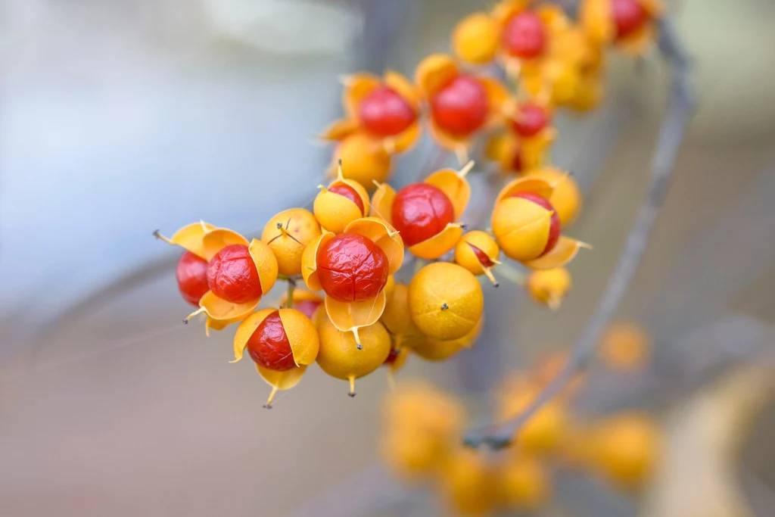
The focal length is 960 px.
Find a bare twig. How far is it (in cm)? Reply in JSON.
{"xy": [633, 243], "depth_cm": 11.7}
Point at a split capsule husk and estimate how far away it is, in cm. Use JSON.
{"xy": [206, 250], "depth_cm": 9.5}
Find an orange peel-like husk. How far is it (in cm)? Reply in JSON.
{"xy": [557, 254], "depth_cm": 10.1}
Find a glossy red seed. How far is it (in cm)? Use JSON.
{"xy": [352, 268], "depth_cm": 8.6}
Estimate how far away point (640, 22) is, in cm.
13.2
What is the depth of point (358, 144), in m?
0.117
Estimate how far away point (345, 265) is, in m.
0.087
